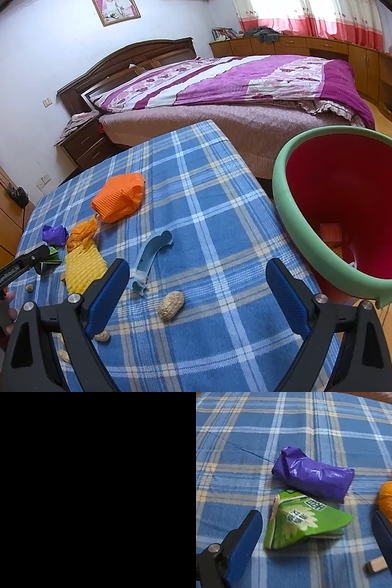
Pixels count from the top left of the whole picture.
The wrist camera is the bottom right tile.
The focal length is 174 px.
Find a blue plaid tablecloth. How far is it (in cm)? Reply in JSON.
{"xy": [208, 449], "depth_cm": 18.3}
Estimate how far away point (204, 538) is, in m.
0.120
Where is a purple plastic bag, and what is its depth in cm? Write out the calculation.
Pixel: (314, 475)
Endpoints: (275, 461), (347, 489)
Size in the image = √((347 − 275)² + (489 − 461)²) = 77 px
True size ≈ 7.3 cm
Distance from the camera = focal length × true size ÷ size in the image = 174 × 7.3 ÷ 77 = 16.5 cm
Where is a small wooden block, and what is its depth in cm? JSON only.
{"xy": [376, 565], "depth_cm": 12.3}
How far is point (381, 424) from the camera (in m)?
0.276
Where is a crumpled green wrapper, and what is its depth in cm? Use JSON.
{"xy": [304, 524], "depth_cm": 11.5}
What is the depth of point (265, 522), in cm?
14.3
